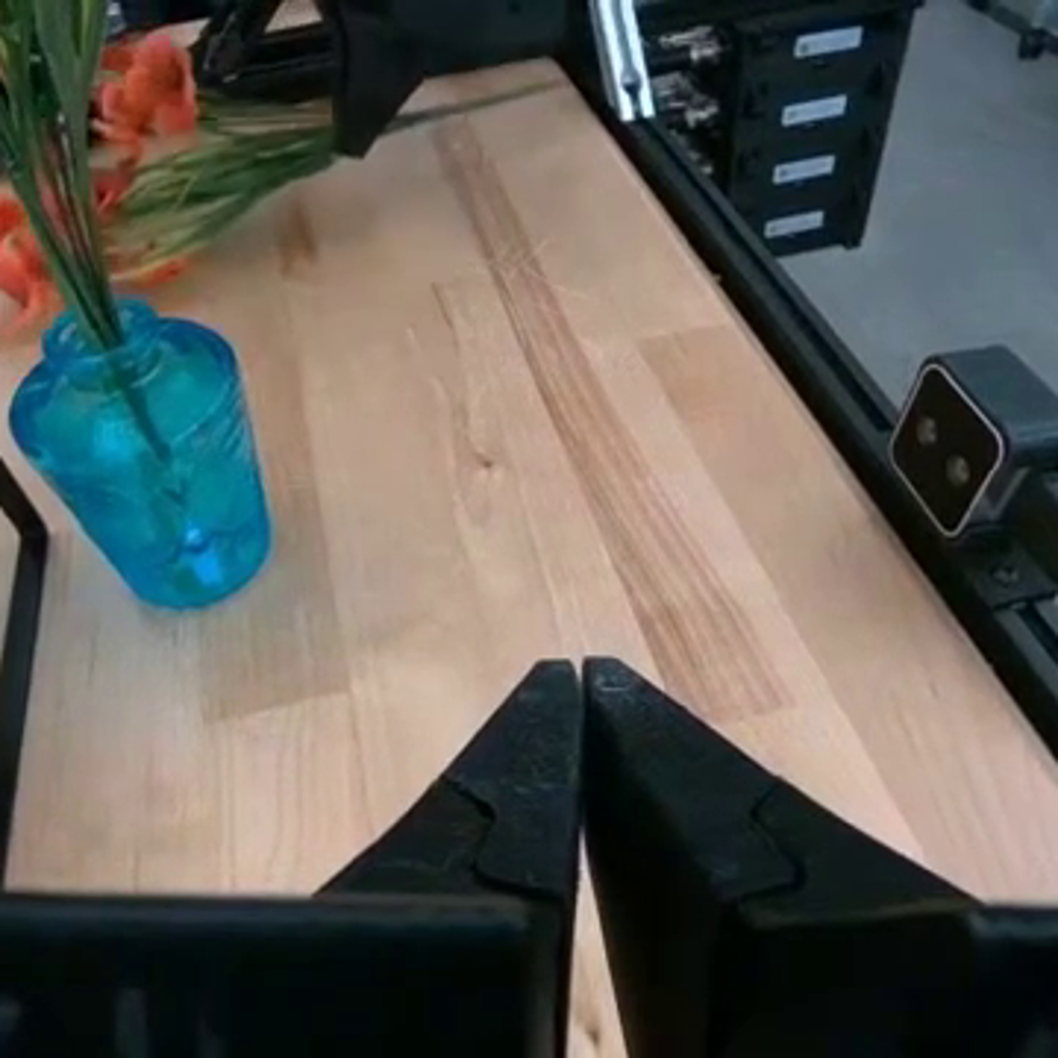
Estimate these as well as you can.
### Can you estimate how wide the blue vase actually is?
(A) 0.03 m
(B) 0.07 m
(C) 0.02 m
B

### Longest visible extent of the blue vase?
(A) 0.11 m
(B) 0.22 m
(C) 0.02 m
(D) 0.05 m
A

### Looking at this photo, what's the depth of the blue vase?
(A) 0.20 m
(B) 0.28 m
B

